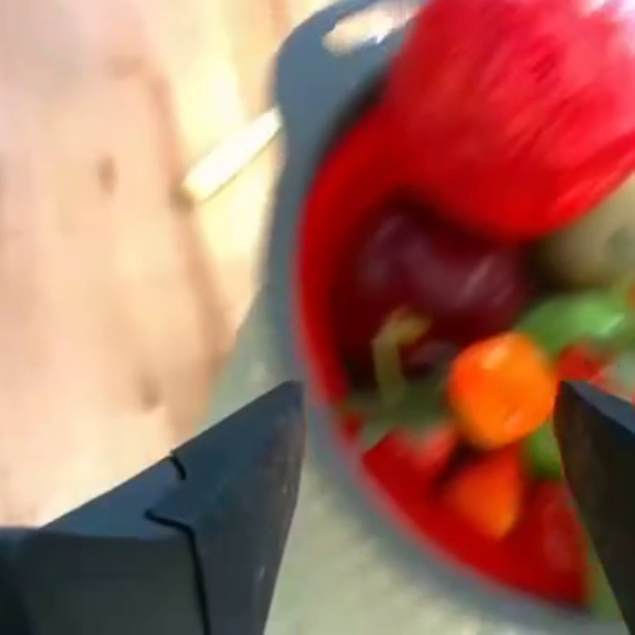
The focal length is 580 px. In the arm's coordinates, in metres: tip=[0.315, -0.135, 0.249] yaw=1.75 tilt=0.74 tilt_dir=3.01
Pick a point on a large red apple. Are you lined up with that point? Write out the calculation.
Large red apple: pixel (522, 97)
Spot straight below the gripper: (362, 449)
Gap right in the image: about 0.019 m
Gap up in the image: about 0.073 m
Image right, in the arm's axes = (cos(yaw), sin(yaw)) = (cos(1.75), sin(1.75)) = (-0.178, 0.984)
Image up, in the arm's axes = (-sin(yaw), cos(yaw)) = (-0.984, -0.178)
Move = gap right * image right + gap up * image up = 0.019 * (-0.178, 0.984) + 0.073 * (-0.984, -0.178) = (-0.075, 0.006) m
Goal = tip + move = (0.315, -0.135) + (-0.075, 0.006) = (0.240, -0.129) m
Distance to move = sqrt((-0.075)^2 + 0.006^2) = 0.075 m
Lined up (within 0.02 m)? 0.075 >= 0.02, so no
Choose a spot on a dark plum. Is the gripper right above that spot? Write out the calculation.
Dark plum: pixel (434, 281)
Spot straight below the gripper: (362, 449)
Gap right in the image: about 0.017 m
Gap up in the image: about 0.048 m
Image right, in the arm's axes = (cos(yaw), sin(yaw)) = (cos(1.75), sin(1.75)) = (-0.178, 0.984)
Image up, in the arm's axes = (-sin(yaw), cos(yaw)) = (-0.984, -0.178)
Move = gap right * image right + gap up * image up = 0.017 * (-0.178, 0.984) + 0.048 * (-0.984, -0.178) = (-0.050, 0.008) m
Goal = tip + move = (0.315, -0.135) + (-0.050, 0.008) = (0.265, -0.127) m
Distance to move = sqrt((-0.050)^2 + 0.008^2) = 0.051 m
Lined up (within 0.02 m)? 0.051 >= 0.02, so no
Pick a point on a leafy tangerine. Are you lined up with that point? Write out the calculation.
Leafy tangerine: pixel (507, 388)
Spot straight below the gripper: (362, 449)
Gap right in the image: about 0.041 m
Gap up in the image: about 0.017 m
Image right, in the arm's axes = (cos(yaw), sin(yaw)) = (cos(1.75), sin(1.75)) = (-0.178, 0.984)
Image up, in the arm's axes = (-sin(yaw), cos(yaw)) = (-0.984, -0.178)
Move = gap right * image right + gap up * image up = 0.041 * (-0.178, 0.984) + 0.017 * (-0.984, -0.178) = (-0.024, 0.037) m
Goal = tip + move = (0.315, -0.135) + (-0.024, 0.037) = (0.291, -0.098) m
Distance to move = sqrt((-0.024)^2 + 0.037^2) = 0.044 m
Lined up (within 0.02 m)? 0.044 >= 0.02, so no
